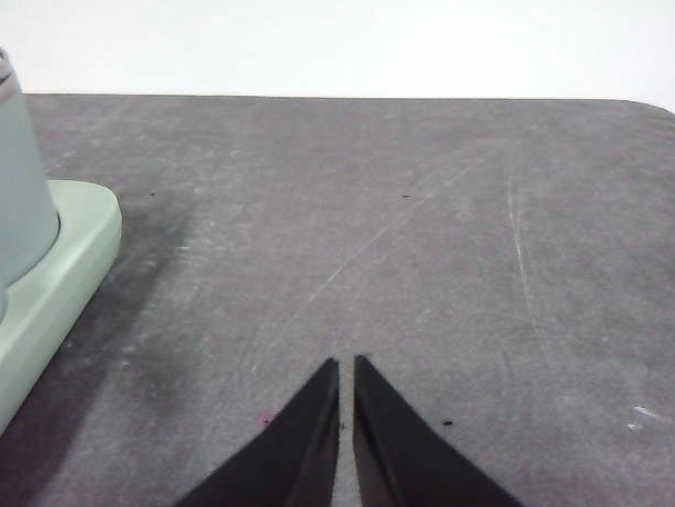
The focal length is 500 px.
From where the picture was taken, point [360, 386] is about 4.1 in away.
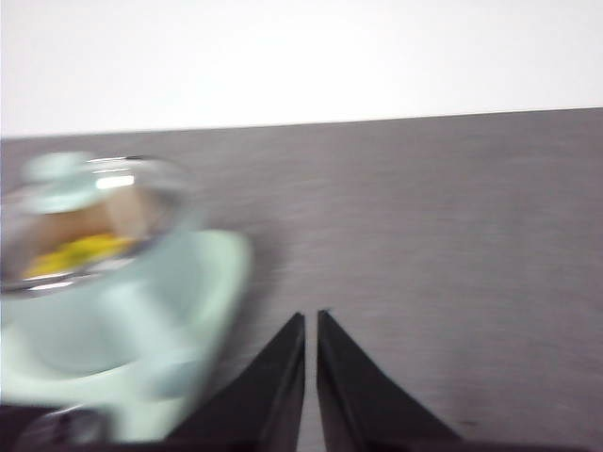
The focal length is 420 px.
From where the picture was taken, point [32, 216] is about 13.0 in away.
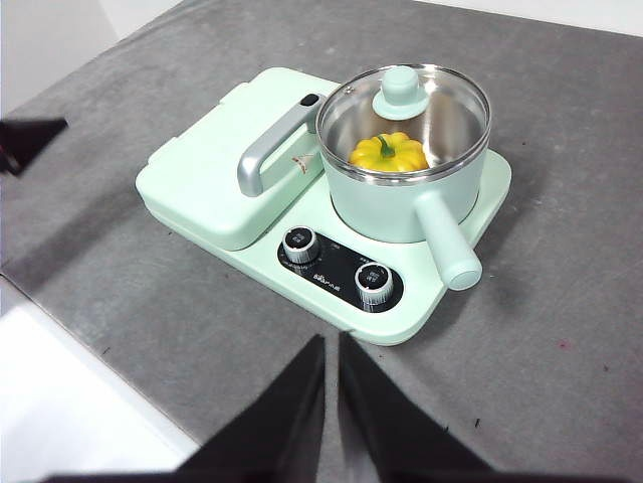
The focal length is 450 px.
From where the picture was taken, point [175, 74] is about 31.2 in away.
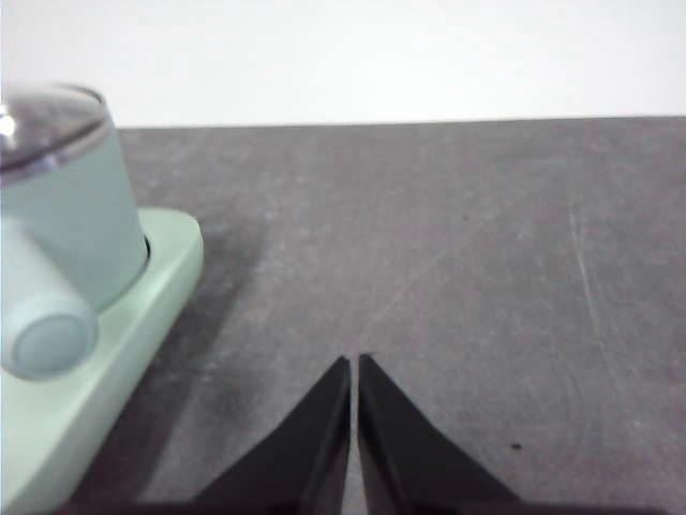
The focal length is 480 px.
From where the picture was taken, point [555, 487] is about 8.9 in away.
